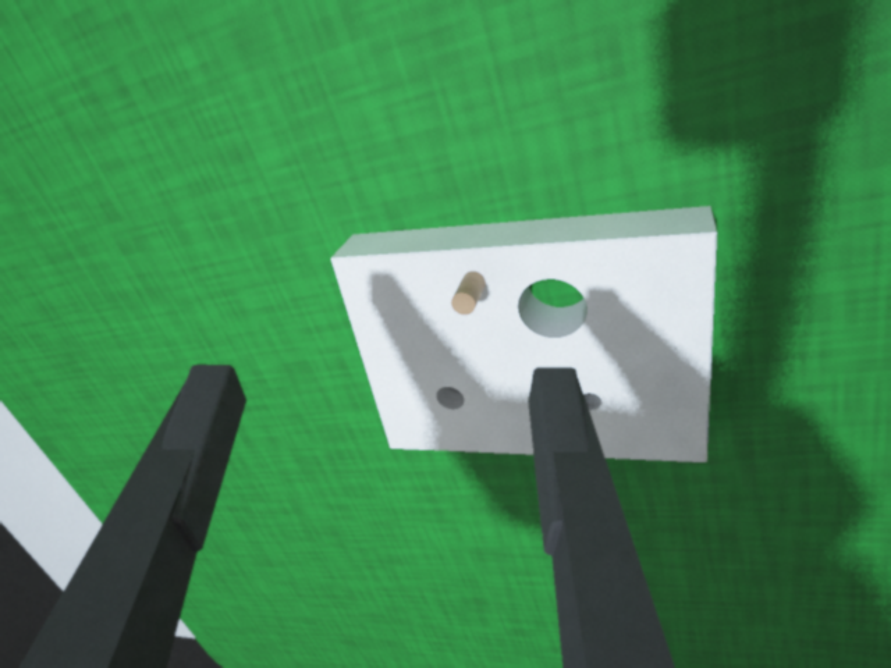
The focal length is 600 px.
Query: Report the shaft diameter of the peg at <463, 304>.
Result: About 0.7 centimetres
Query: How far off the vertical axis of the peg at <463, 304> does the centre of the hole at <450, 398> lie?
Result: About 4.4 centimetres
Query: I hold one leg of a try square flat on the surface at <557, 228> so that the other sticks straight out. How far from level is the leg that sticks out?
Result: About 0 degrees
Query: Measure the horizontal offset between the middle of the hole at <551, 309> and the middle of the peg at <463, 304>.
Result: About 2.3 centimetres
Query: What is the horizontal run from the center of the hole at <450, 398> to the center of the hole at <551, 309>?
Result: About 4.8 centimetres
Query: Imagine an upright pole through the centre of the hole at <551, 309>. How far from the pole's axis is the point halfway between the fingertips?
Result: About 3.0 centimetres
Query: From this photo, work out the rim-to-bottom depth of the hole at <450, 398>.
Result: About 0.9 centimetres
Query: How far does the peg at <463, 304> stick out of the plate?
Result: About 1.3 centimetres
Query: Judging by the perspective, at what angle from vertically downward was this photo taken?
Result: About 37 degrees
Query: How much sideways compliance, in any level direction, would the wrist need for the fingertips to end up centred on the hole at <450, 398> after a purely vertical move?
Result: About 5.5 centimetres
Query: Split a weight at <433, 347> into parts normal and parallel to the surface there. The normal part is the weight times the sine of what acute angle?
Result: About 90 degrees
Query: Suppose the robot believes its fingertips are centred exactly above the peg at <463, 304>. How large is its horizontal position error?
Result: About 1.2 centimetres
